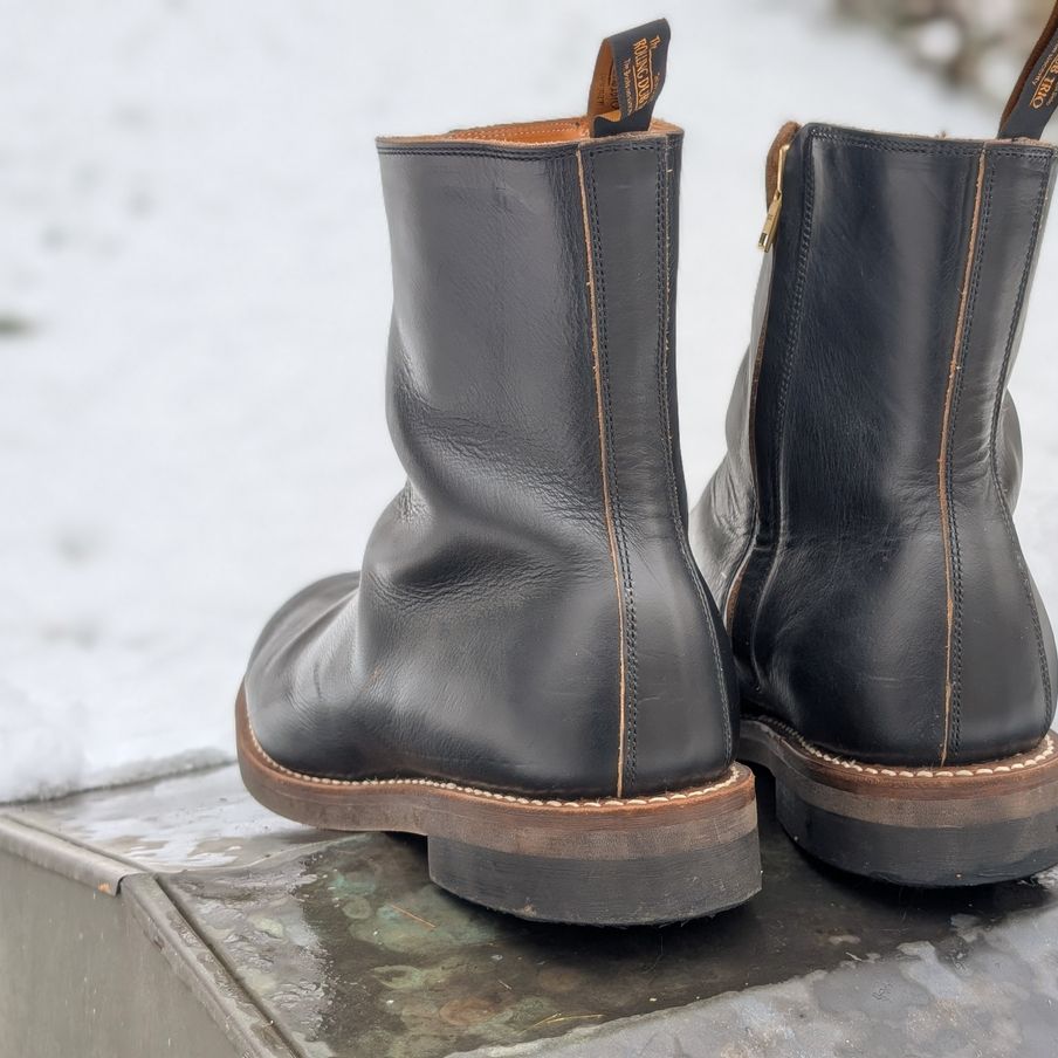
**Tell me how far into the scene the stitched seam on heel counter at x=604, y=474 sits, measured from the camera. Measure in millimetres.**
725

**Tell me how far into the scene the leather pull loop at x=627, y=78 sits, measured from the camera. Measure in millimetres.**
688

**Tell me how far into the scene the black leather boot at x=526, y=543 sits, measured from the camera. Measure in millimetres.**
730

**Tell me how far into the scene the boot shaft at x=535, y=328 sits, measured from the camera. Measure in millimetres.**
715

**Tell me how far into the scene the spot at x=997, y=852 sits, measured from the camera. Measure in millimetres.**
758

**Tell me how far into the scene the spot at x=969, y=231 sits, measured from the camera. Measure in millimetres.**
741

